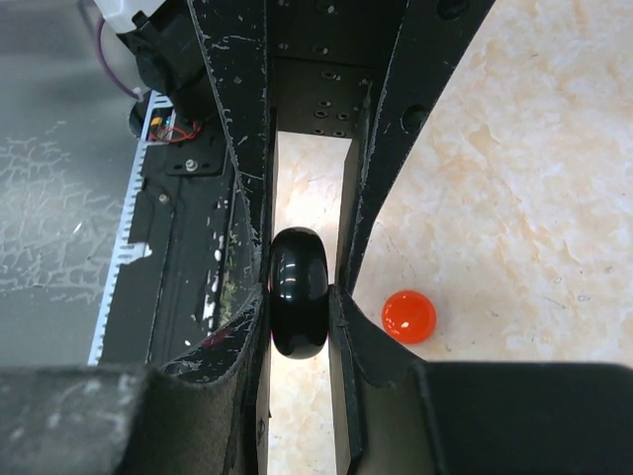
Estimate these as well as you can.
Q1. Taking 3 inches as the threshold, is point 266,277 beyond it from the camera? True or false?
A1. True

Q2. In terms of depth, which comes first from the camera: point 235,144 or point 365,276?
A2. Point 235,144

Q3. i need the depth for point 34,260
A3. 17.5 inches

Q4. How far is point 268,72 from where the picture was taken?
A4. 4.3 inches

Q5. What is the distance between the camera and point 126,378?
A5. 1.3 inches

Q6. distance from camera to point 547,292?
A6. 14.0 inches

Q7. how far away is point 266,277 from point 126,378
A7. 4.3 inches

